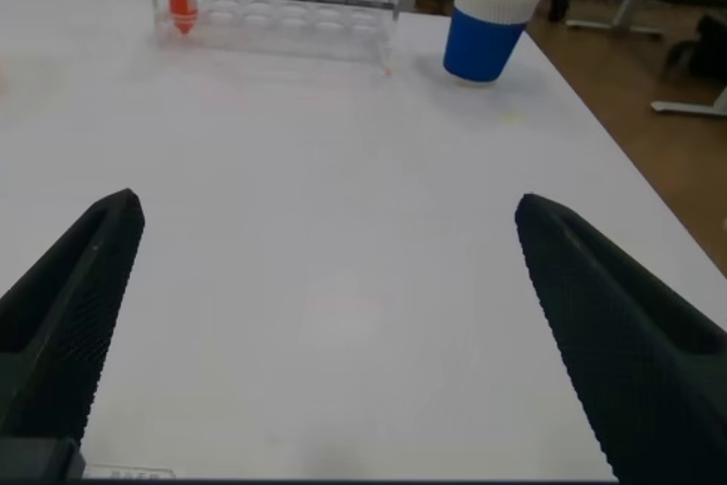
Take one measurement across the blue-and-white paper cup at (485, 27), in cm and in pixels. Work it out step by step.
Actual size ≈ 6.3 cm
Endpoints: (452, 19), (519, 36)
Apparent size = √((519 - 452)² + (36 - 19)²) = 69 px
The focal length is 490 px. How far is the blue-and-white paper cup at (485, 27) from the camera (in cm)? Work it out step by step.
Distance from the camera = focal length · actual size / apparent size = 490 · 6.3 / 69 = 44.7 cm
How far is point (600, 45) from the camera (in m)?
2.563
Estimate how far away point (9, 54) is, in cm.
46.4
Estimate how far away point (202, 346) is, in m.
0.257
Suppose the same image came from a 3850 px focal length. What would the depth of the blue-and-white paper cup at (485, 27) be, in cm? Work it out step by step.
Distance from the camera = focal length · actual size / apparent size = 3850 · 6.3 / 69 = 351.5 cm
